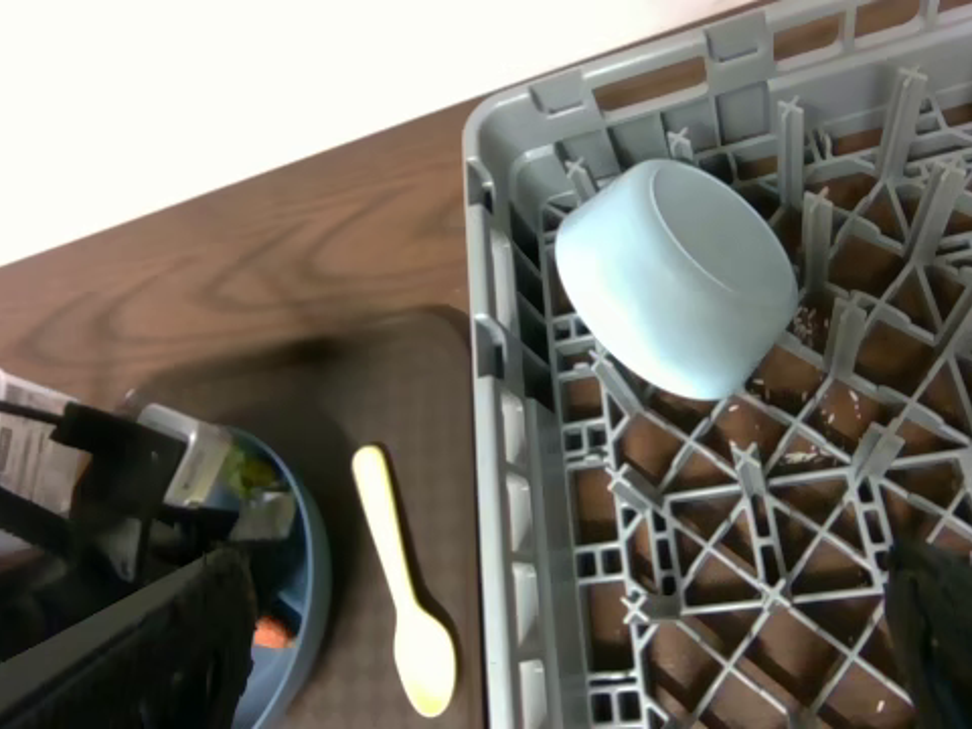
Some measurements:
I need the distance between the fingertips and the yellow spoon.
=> I'd put it at 29.6 cm.
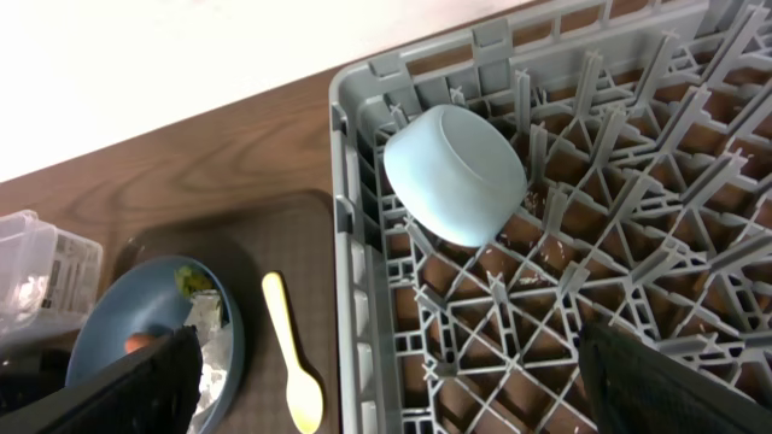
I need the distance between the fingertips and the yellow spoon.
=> I'd put it at 29.7 cm.
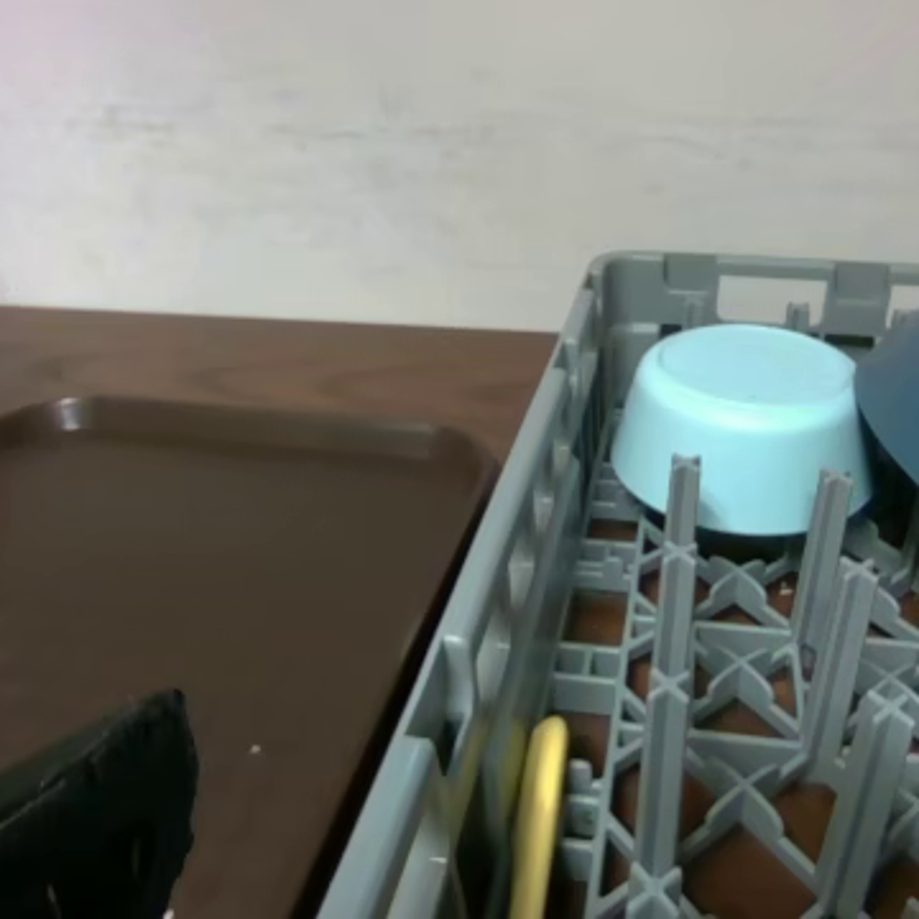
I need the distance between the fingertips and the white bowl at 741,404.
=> I'd put it at 24.6 cm.
